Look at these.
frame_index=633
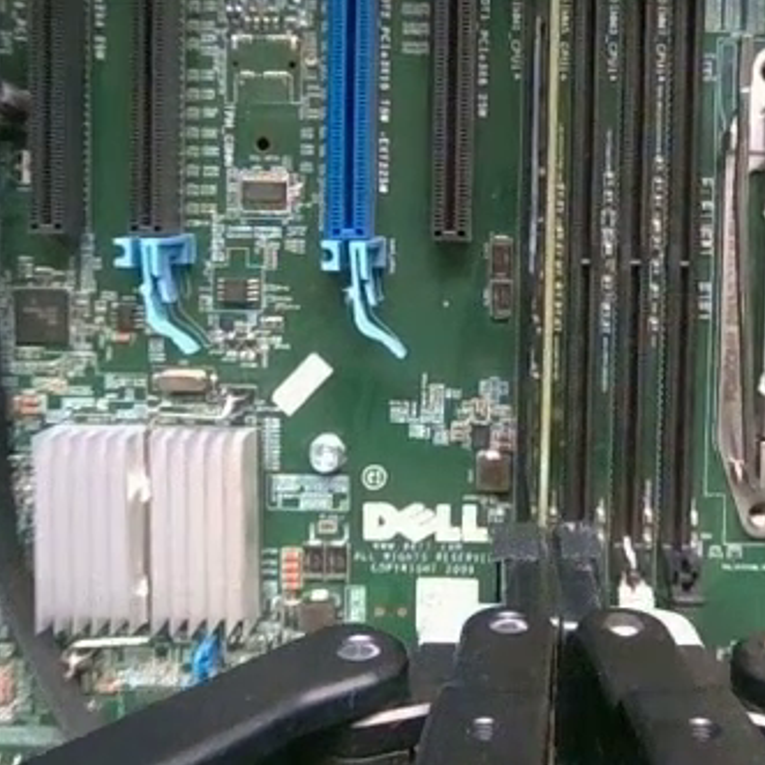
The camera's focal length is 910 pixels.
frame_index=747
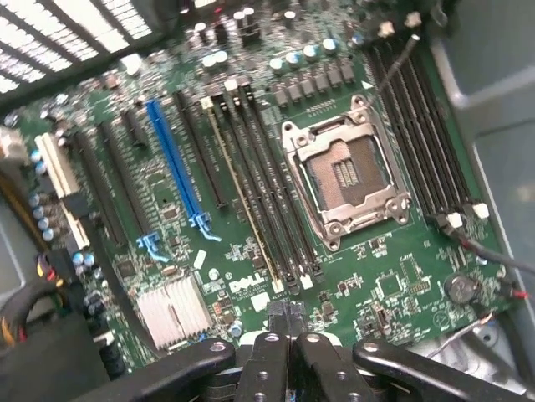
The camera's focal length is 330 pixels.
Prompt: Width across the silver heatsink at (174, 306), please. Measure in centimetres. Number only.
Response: 4.5

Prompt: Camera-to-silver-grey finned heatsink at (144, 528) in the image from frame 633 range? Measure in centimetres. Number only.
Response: 18.8

